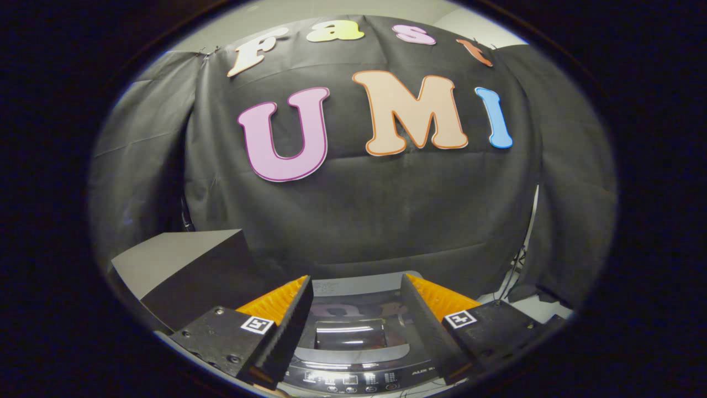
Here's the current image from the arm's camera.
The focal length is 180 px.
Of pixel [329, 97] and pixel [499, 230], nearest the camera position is pixel [329, 97].
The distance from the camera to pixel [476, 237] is 0.333 metres.
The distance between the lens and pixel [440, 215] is 0.312 metres.
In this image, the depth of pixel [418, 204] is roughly 0.303 metres.
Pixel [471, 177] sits 0.292 metres from the camera.
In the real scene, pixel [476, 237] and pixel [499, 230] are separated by 0.079 metres, point to point.
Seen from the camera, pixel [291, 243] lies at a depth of 0.316 metres.
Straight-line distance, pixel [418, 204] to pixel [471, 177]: 0.127 metres.
